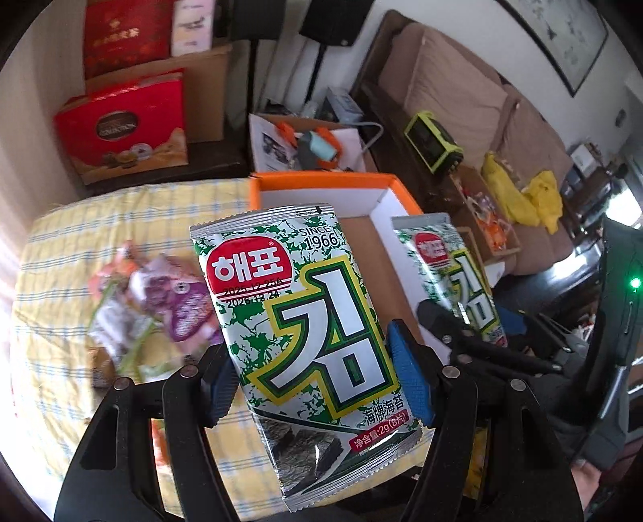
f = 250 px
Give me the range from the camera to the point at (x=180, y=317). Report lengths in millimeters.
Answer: Roughly 191 millimeters from the viewpoint.
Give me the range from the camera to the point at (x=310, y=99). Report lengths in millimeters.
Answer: Roughly 800 millimeters from the viewpoint.
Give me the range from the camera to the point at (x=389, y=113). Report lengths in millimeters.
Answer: Roughly 623 millimeters from the viewpoint.
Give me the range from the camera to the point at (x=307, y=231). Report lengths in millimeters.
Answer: Roughly 120 millimeters from the viewpoint.
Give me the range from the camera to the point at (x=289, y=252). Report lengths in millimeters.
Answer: Roughly 111 millimeters from the viewpoint.
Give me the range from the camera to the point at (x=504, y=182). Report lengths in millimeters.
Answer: Roughly 769 millimeters from the viewpoint.
